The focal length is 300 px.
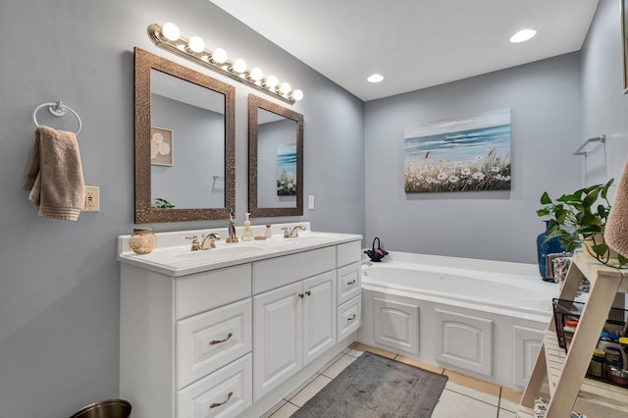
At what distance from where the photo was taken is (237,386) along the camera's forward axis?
138 cm

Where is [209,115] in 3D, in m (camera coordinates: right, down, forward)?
(-0.65, -0.58, 1.84)

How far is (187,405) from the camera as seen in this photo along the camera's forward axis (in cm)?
118

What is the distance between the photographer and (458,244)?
9.70ft

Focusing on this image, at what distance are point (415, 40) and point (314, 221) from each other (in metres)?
1.65

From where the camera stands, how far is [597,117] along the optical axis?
1.91 m

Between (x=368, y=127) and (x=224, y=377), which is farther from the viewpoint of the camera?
(x=368, y=127)

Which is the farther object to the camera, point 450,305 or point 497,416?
point 450,305

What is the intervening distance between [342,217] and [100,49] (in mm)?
2323

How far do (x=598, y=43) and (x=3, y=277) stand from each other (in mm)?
3288

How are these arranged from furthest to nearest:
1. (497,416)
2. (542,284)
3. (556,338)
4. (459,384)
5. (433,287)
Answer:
(433,287) → (542,284) → (459,384) → (497,416) → (556,338)

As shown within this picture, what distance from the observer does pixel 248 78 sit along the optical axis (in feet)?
6.73

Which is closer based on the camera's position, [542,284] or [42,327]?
[42,327]

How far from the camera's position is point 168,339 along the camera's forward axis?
1.16 m

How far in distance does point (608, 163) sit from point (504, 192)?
1.05m

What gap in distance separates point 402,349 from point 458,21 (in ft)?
7.81

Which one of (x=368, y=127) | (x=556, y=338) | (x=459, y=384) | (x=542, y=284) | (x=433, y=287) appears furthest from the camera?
(x=368, y=127)

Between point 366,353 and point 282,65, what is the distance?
237 centimetres

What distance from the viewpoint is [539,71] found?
2574 millimetres

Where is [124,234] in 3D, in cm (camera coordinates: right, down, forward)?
(-93, 12, 145)

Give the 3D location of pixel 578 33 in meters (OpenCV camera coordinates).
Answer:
(1.93, -1.28, 2.17)

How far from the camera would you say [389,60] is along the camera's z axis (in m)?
2.54

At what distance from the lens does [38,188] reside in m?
1.14
